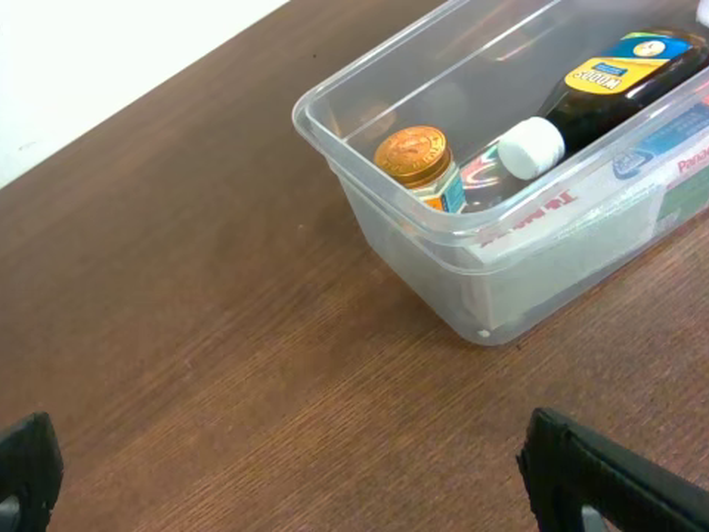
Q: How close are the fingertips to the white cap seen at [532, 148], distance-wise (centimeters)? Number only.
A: 23.0
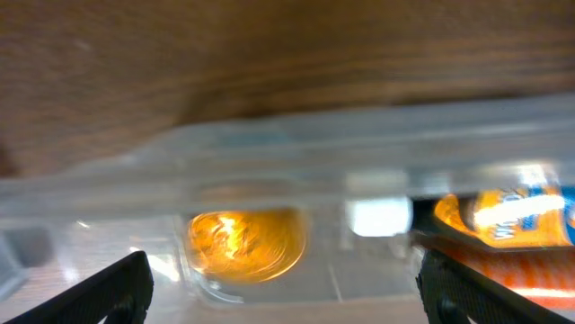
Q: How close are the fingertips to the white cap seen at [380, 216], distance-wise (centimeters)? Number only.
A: 4.9
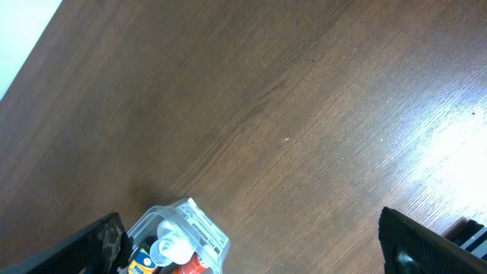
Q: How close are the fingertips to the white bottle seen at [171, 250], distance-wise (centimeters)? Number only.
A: 30.1
